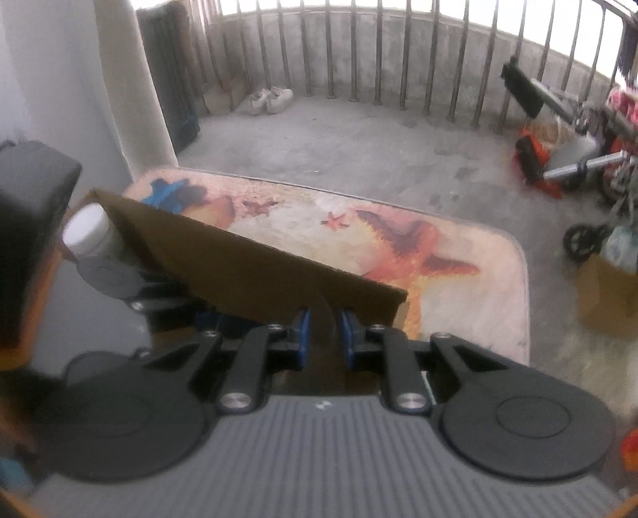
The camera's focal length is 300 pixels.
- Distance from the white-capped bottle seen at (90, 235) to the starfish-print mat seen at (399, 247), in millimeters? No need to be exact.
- Roughly 315 mm in a straight line.
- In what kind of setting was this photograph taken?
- The scene is a balcony-like area with a grey concrete floor and a low wall topped by metal bars.
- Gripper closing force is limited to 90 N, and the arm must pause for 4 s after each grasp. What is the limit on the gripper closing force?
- The limit is 90 N.
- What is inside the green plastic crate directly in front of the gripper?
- It is a brown cardboard box, not a green plastic crate.
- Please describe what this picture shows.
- A black and grey gripper with blue-edged fingers is positioned over an open cardboard box beside a surface with a starfish print, with white shoes and assorted items on the floor near a railing.
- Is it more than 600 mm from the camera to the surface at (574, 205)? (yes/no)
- Yes
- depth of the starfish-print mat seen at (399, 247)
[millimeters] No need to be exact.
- 321 mm or so.
